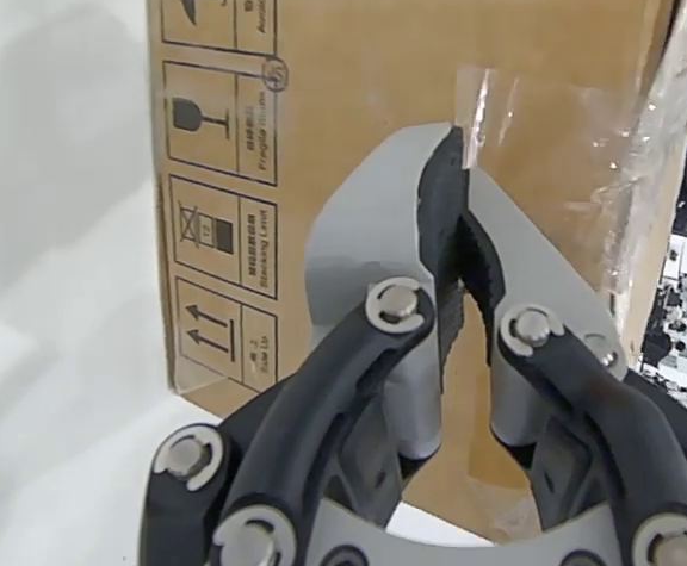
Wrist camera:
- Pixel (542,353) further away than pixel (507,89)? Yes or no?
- No.
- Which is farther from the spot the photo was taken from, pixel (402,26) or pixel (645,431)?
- Pixel (402,26), it's more distant.
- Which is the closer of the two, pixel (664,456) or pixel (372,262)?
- That's pixel (664,456).
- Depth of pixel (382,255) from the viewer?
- That's 10.0 cm.
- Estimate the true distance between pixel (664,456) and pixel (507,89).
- 8.9 cm
